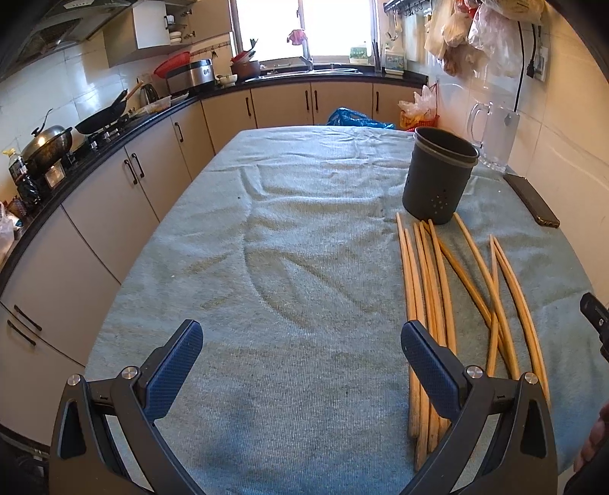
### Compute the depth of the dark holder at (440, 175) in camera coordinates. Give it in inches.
8.3 inches.

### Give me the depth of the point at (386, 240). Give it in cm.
24.3 centimeters.

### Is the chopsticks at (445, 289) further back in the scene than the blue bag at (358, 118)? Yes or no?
No.

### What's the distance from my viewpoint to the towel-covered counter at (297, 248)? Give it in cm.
24.3 centimeters.

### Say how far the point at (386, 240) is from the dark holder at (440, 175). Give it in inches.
3.8 inches.

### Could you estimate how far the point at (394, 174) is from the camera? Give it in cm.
34.2 centimeters.

